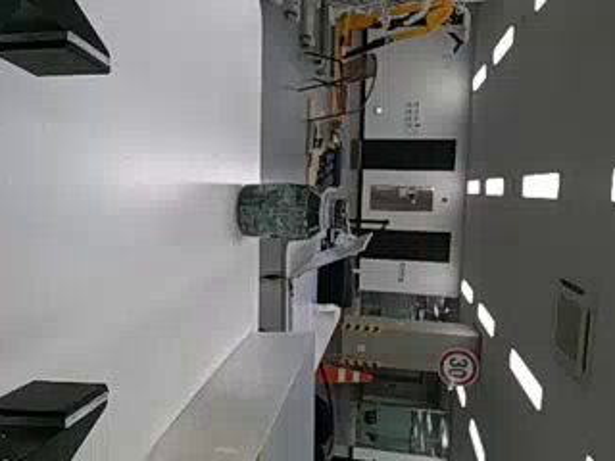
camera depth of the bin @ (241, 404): 400 mm
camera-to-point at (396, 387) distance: 10461 mm
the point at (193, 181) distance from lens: 393 mm
